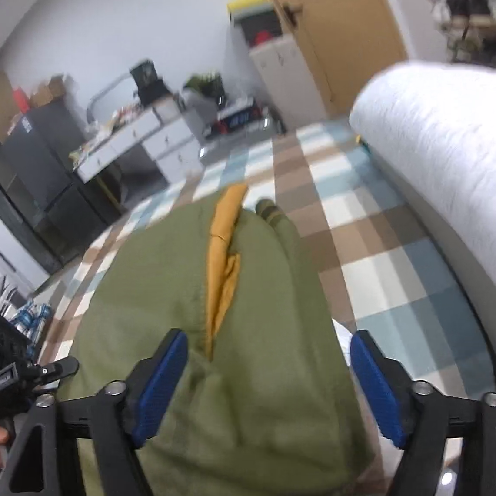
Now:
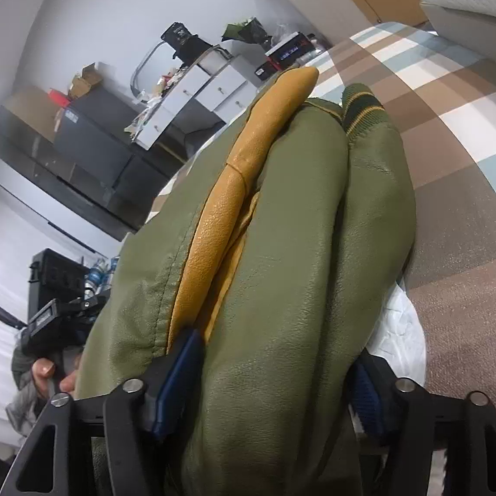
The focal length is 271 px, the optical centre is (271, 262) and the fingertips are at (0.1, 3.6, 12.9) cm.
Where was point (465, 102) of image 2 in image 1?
[368, 254]
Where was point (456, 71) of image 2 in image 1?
[372, 216]
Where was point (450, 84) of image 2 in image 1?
[362, 230]
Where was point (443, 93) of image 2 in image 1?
[352, 239]
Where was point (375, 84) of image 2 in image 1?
[299, 211]
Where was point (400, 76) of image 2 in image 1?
[324, 207]
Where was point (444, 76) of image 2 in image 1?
[360, 219]
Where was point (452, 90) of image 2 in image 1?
[360, 238]
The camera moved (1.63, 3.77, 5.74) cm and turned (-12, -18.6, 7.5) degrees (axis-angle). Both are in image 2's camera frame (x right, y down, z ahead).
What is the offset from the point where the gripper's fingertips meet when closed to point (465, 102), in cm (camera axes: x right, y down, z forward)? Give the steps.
Same point in image 1: (368, 254)
Lens distortion: too large to triangulate
Depth by eye ≈ 11.0 cm
Right of the camera ≈ 11.9 cm
Down from the camera ≈ -9.8 cm
Offset = (right, down, depth) - fingertips = (11.9, -9.8, 11.0) - (0.1, 3.6, 12.9) = (11.8, -13.4, -1.9) cm
Is that point where the fingertips would close? no
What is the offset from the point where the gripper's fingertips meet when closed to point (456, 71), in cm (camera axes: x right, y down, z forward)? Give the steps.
Same point in image 1: (372, 216)
Lens distortion: too large to triangulate
Depth by eye ≈ 12.7 cm
Right of the camera ≈ 13.9 cm
Down from the camera ≈ -14.4 cm
Offset = (right, down, depth) - fingertips = (13.9, -14.4, 12.7) - (0.1, 3.6, 12.9) = (13.8, -18.0, -0.2) cm
Is that point where the fingertips would close? no
